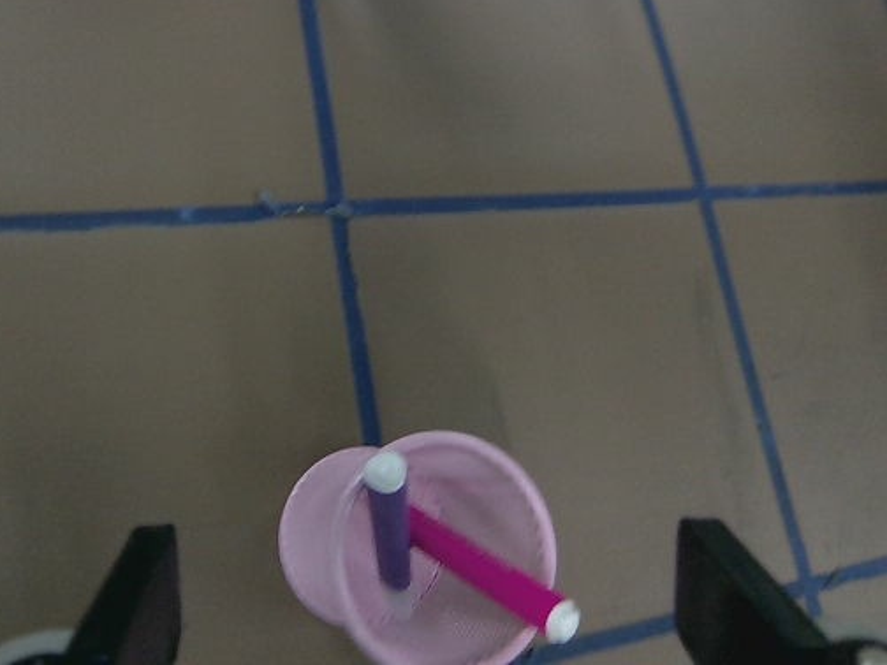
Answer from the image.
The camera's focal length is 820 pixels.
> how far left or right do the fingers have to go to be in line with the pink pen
right 5.2 centimeters
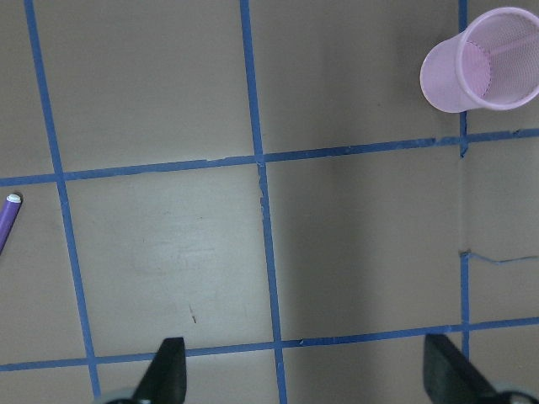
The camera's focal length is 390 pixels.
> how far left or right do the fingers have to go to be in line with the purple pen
left 32.4 centimeters
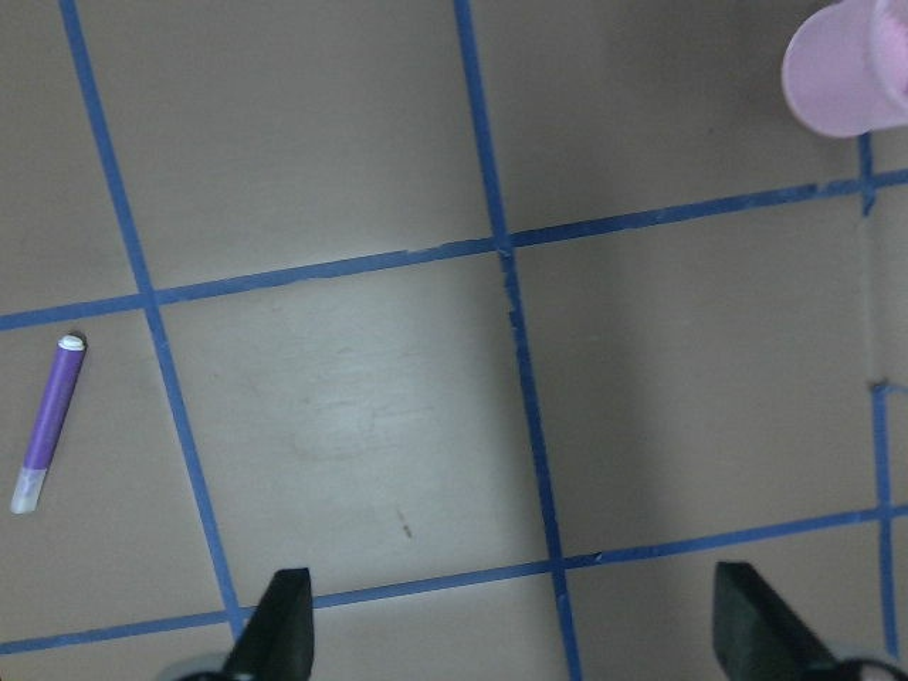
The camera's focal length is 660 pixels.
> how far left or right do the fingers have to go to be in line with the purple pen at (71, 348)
left 24.7 centimeters
